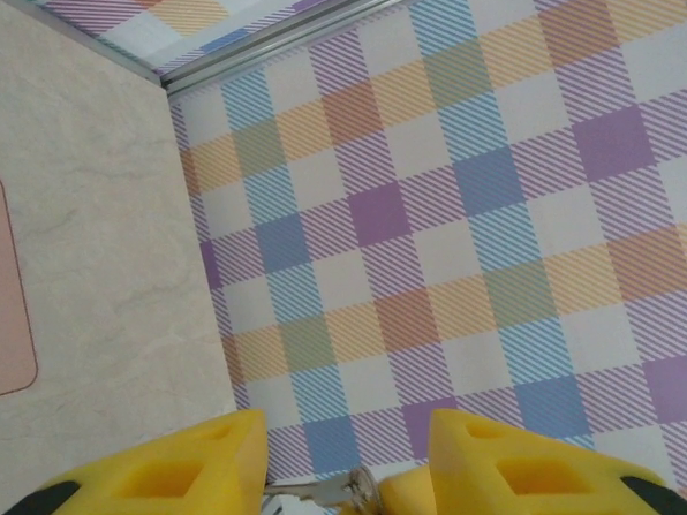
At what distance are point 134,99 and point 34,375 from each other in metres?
0.489

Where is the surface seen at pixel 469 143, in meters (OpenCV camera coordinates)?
(0.195, -0.176, 0.697)

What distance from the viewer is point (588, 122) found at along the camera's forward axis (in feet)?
2.131

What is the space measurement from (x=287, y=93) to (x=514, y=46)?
1.219 ft

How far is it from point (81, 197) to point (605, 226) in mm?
700

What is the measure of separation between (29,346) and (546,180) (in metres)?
0.656

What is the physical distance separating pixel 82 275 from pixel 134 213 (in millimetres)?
137

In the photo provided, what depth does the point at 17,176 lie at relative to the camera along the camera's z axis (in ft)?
1.545

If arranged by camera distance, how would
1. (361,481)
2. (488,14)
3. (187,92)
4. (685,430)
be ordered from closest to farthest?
1. (361,481)
2. (685,430)
3. (488,14)
4. (187,92)

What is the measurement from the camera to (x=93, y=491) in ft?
0.198

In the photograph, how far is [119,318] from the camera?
1.809 ft

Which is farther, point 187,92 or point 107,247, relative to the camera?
point 187,92

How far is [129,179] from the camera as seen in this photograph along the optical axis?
2.078 ft

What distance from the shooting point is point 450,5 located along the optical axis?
2.319ft

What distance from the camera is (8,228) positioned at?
35.4cm

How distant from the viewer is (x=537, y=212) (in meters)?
0.669

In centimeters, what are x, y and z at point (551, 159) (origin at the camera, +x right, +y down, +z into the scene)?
(30.6, -14.4, 66.3)

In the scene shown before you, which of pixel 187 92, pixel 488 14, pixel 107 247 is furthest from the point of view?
pixel 187 92

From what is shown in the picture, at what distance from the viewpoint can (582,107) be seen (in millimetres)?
652

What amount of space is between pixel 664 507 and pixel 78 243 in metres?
0.583

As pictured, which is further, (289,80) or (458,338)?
(289,80)

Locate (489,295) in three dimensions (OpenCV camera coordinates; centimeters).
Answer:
(22.2, 5.8, 68.7)

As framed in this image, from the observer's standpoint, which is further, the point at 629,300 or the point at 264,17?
the point at 264,17
